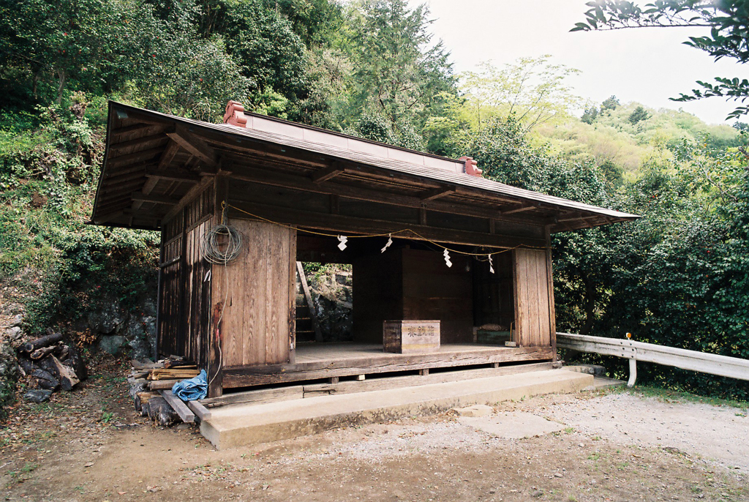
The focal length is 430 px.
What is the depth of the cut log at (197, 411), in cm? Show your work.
Opposite edges: (189, 400), (209, 419)
Real size ≈ 31.8 cm
Size in the image = √((209 - 189)² + (419 - 400)²) = 28 px
Depth = focal length · real size / size in the image = 430 · 31.8 / 28 = 488.4 cm
